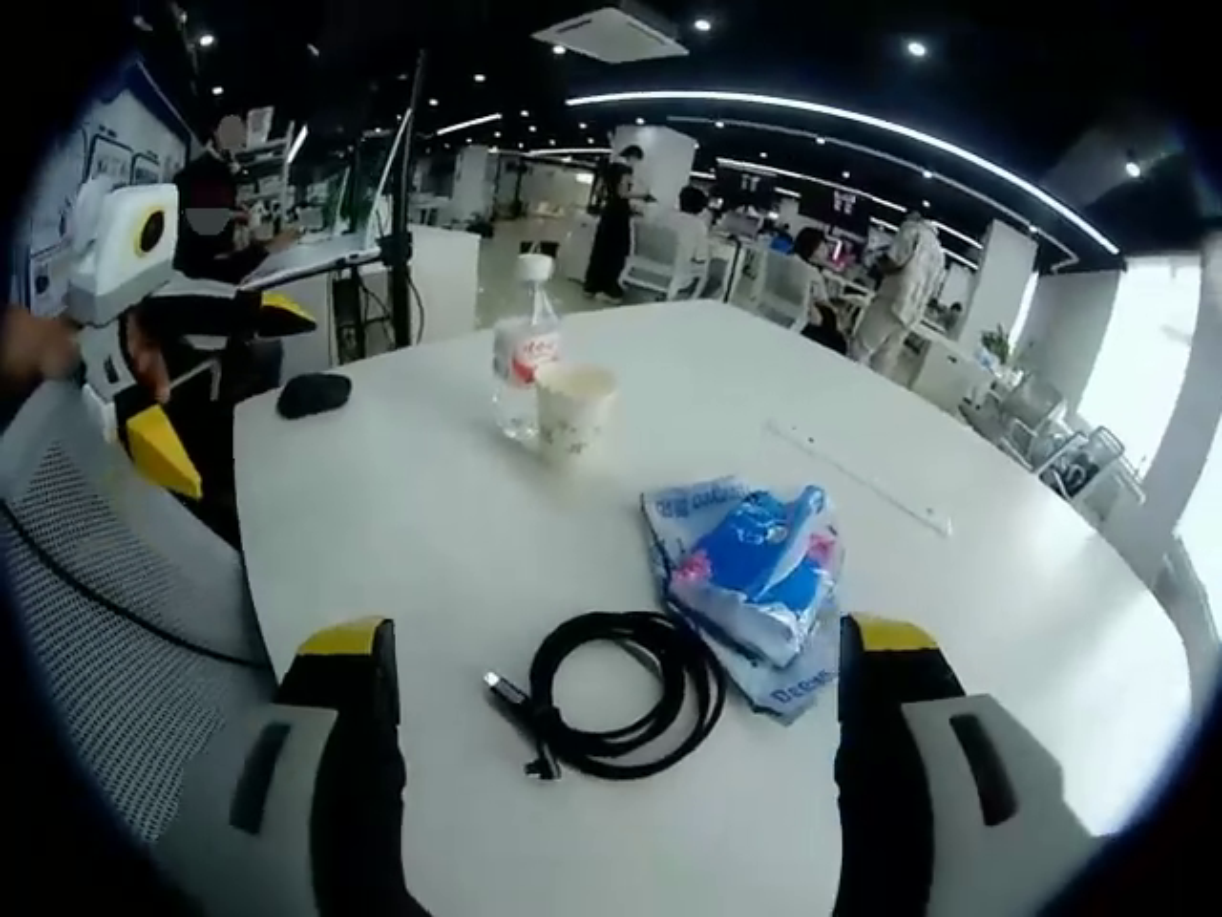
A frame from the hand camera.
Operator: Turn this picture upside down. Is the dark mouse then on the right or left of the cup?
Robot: right
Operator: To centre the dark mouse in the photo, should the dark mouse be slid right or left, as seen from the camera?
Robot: right
